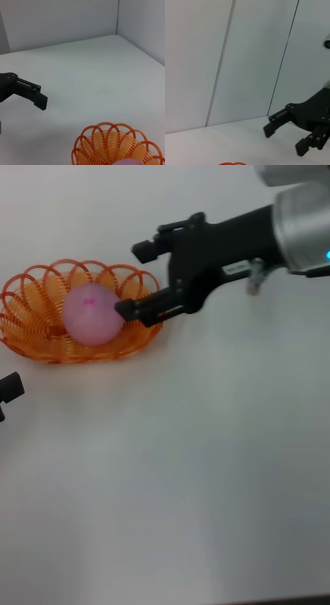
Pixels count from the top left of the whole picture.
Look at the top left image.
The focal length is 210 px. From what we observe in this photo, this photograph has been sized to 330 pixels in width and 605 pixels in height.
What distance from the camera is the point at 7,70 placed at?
0.593 metres

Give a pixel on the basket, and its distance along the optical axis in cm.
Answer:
(102, 144), 34.3 cm

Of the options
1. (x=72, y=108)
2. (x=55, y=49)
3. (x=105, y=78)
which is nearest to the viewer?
(x=72, y=108)

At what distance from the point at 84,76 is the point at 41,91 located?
121 millimetres

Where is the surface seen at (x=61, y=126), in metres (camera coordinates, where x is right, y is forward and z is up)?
(-0.041, 0.404, -0.086)

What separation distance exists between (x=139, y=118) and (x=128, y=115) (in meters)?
0.023

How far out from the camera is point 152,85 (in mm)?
507

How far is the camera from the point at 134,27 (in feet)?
2.241

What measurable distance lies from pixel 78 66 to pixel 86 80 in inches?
2.98

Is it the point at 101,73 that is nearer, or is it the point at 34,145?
the point at 34,145

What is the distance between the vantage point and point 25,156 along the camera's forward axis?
35.1 centimetres

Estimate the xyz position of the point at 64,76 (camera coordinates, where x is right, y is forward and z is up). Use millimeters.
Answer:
(-49, 558, 17)

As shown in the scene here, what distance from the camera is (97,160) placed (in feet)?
1.076

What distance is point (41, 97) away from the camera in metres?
0.261

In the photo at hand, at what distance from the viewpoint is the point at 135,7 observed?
2.139 ft

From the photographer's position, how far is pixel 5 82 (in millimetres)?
258

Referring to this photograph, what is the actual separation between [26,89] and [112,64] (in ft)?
1.236

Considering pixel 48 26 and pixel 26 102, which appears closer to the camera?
pixel 26 102
